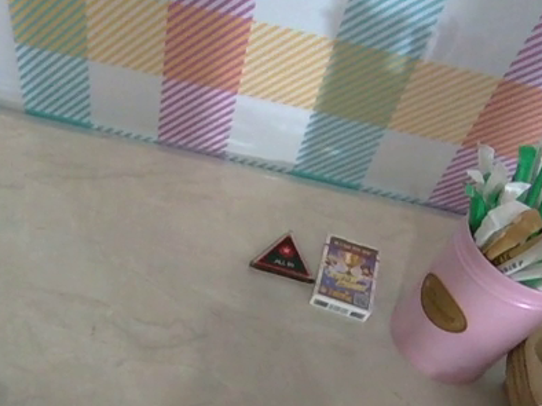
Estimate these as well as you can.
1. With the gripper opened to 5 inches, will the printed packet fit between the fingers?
Yep.
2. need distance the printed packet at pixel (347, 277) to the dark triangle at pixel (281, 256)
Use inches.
2.8 inches.
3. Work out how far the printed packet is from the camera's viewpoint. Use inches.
21.9 inches.
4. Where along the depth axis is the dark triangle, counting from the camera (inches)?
22.6 inches.
